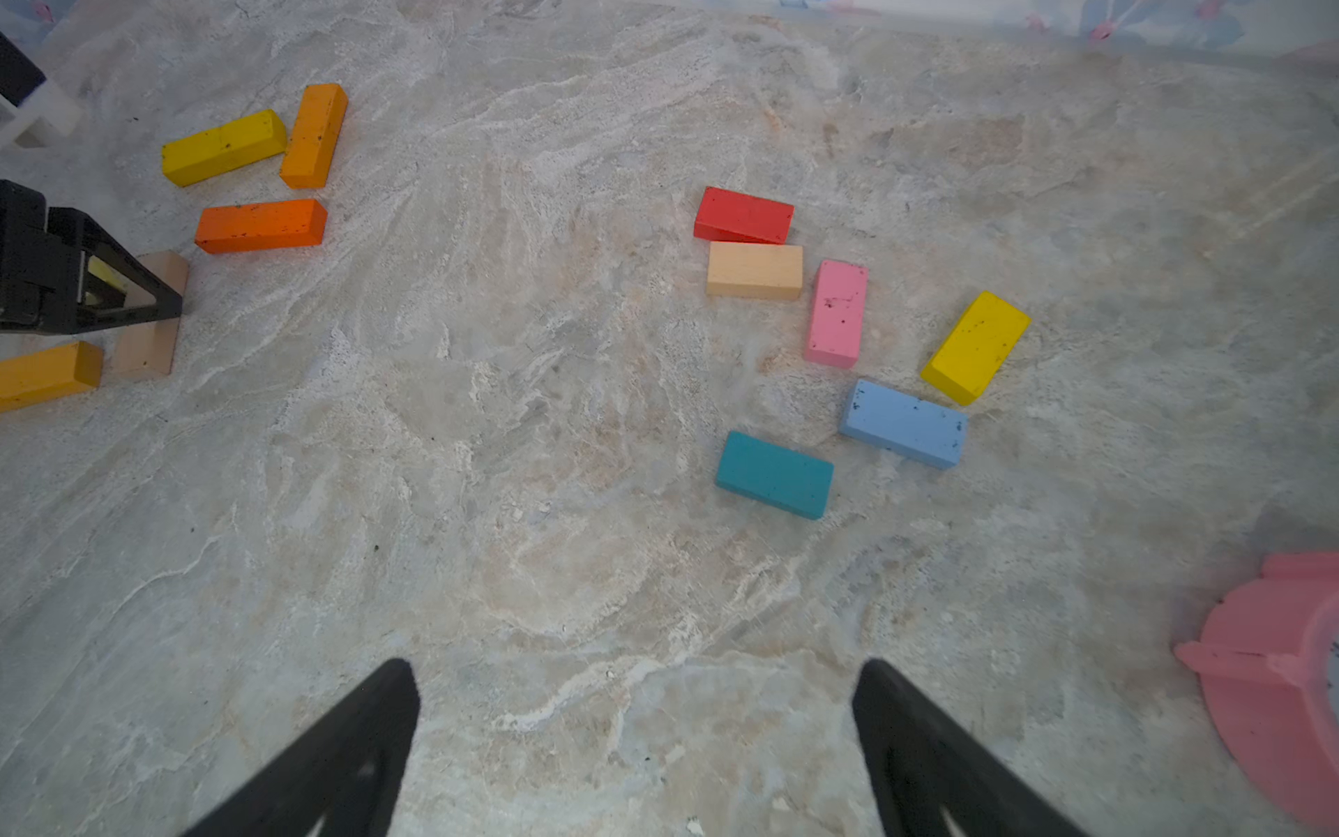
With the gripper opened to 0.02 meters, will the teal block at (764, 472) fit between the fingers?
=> nope
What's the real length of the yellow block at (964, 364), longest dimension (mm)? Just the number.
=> 66
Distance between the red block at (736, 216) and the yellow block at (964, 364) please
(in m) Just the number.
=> 0.164
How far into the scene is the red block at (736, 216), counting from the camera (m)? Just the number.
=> 0.316
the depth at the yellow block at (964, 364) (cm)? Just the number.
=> 27.3
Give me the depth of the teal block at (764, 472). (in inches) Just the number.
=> 10.3
